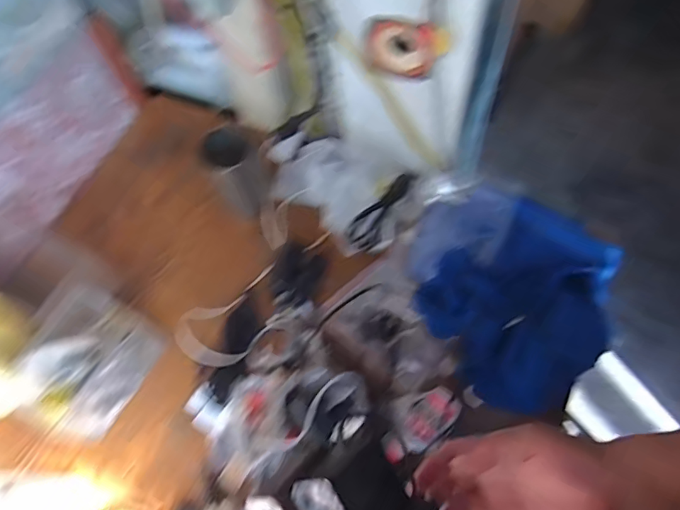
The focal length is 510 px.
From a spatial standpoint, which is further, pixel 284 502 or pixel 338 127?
pixel 338 127

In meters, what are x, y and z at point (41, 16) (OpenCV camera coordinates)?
(-0.350, -0.280, 0.594)

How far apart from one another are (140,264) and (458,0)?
514 millimetres

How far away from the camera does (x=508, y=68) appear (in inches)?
60.60

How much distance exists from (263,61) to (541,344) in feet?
1.479

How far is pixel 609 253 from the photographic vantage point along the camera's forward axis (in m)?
0.587

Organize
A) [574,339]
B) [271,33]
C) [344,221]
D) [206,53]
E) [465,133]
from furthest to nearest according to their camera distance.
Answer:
[465,133] > [206,53] > [344,221] > [271,33] > [574,339]

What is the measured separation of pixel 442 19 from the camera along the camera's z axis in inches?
18.66

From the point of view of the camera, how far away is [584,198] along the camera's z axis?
4.797 feet

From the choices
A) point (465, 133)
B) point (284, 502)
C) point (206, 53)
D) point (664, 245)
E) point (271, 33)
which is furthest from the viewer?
point (664, 245)

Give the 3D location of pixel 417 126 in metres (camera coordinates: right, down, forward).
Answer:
(0.094, -0.157, 0.622)

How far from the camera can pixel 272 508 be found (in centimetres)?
27.0

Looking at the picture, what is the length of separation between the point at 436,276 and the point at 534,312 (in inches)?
4.60

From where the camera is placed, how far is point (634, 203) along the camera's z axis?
4.728 feet

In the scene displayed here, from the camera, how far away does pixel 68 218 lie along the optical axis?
2.264ft

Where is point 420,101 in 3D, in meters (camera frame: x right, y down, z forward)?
(0.094, -0.179, 0.592)

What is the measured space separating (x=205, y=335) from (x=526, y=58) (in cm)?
139.5

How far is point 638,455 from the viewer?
1.097 feet

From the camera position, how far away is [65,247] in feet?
2.005

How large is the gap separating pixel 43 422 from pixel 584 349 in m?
0.554

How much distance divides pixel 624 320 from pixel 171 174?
1.152m

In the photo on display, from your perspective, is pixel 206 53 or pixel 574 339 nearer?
pixel 574 339

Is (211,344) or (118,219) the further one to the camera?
(118,219)
